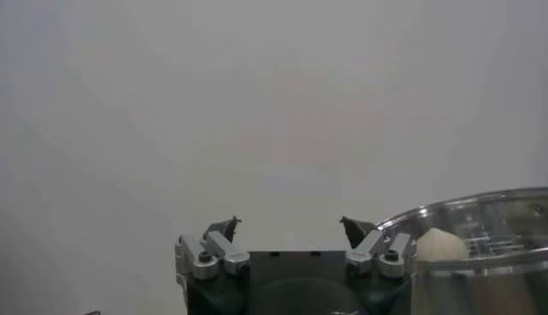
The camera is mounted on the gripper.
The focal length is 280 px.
I want to know how far the spot at pixel (277, 212) is from the camera.
A) 21.2 centimeters
B) 68.5 centimeters
C) 38.1 centimeters
-> B
Okay, the spot at pixel (525, 195) versus the spot at pixel (141, 47): which one's closer to the camera?
A) the spot at pixel (525, 195)
B) the spot at pixel (141, 47)
-> A
How far away from the viewer does the spot at pixel (343, 107) sit?
A) 45.7 centimeters
B) 69.5 centimeters
-> B
